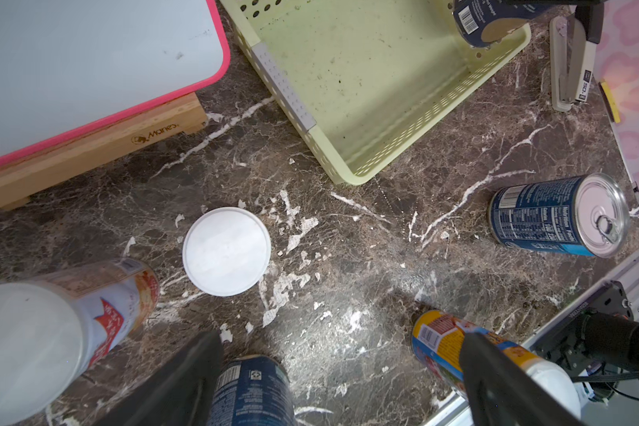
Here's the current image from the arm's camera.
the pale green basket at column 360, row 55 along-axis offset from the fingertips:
31.7cm
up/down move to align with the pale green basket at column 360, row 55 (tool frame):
up by 8.6cm
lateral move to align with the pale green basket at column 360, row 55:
right by 2.6cm
